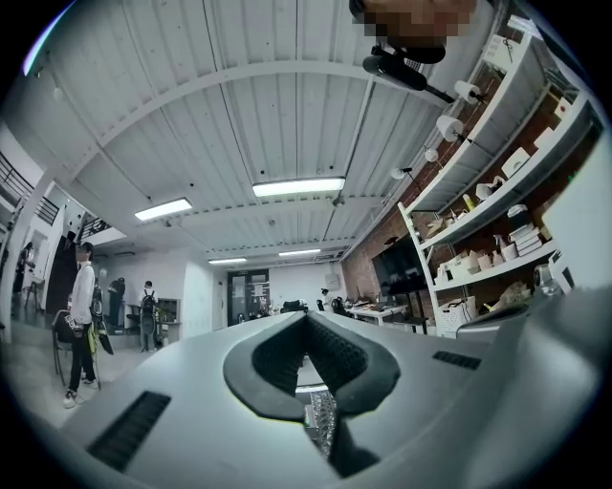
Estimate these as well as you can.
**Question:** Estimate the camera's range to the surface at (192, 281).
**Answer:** It's roughly 11.4 feet from the lens.

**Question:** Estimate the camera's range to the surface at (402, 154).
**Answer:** It's roughly 5.9 feet from the lens.

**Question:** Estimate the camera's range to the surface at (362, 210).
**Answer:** It's roughly 10.5 feet from the lens.

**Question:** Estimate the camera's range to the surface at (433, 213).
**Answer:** It's roughly 5.1 feet from the lens.

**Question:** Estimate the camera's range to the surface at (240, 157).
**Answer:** It's roughly 5.4 feet from the lens.

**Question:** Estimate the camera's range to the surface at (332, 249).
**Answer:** It's roughly 16.7 feet from the lens.

